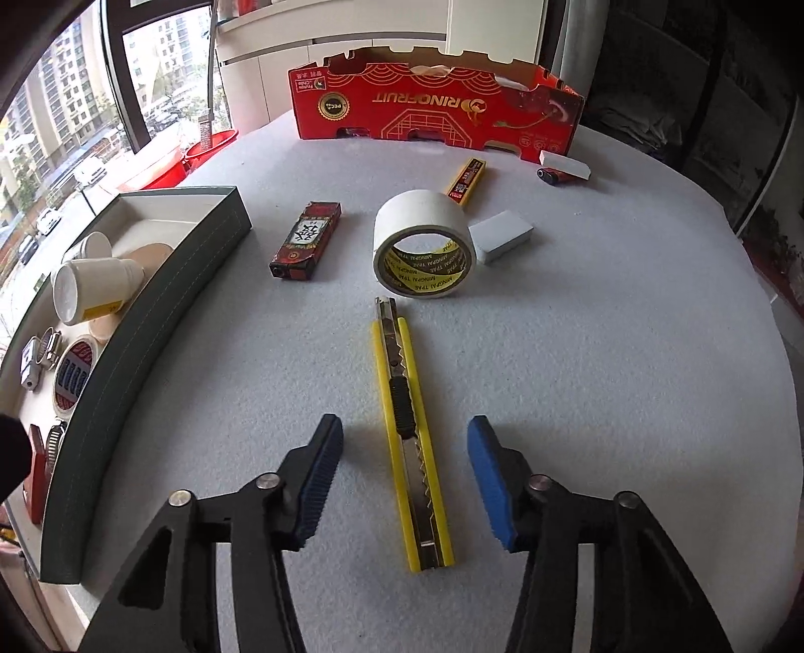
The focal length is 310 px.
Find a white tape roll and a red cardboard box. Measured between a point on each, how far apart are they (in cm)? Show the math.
White tape roll: at (436, 273), depth ~ 15.9 cm
Red cardboard box: at (465, 100), depth ~ 21.6 cm
Gap in the image plane ~ 19.0 cm
Depth gap = 21.6 - 15.9 = 5.7 cm
Straight-line distance = sqrt(gap in the image plane**2 + depth gap**2) = sqrt(19.0**2 + 5.7**2) = 19.8 cm
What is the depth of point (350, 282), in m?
0.164
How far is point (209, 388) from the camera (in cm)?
13.0
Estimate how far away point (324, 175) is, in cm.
22.8
